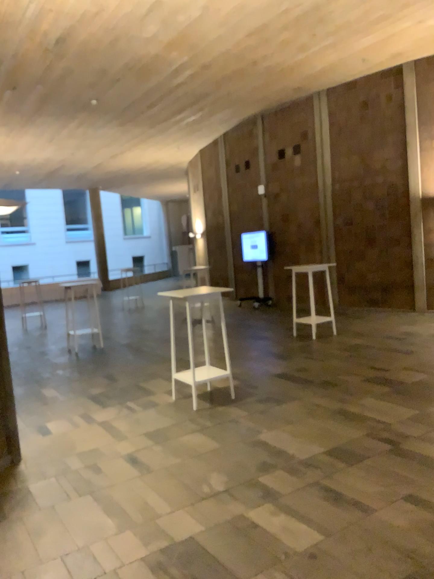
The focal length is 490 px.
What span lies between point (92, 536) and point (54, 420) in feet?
7.11

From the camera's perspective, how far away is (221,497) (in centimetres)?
312

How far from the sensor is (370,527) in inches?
105

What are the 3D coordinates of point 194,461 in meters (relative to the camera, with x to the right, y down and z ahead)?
(-0.16, 1.34, 3.66)

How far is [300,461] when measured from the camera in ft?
11.5

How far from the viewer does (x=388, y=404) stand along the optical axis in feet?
14.8

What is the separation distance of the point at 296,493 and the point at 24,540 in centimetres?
165

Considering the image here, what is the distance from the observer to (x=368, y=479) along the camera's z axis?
3.19 metres

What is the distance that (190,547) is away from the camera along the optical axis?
2627 mm

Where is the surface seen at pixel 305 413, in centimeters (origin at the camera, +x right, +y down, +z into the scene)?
(81, 119, 445)

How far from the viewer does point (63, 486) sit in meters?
3.46

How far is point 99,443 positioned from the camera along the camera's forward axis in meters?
4.17

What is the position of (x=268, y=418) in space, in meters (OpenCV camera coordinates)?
(0.48, 1.22, 4.41)

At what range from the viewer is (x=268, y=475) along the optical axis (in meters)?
3.35
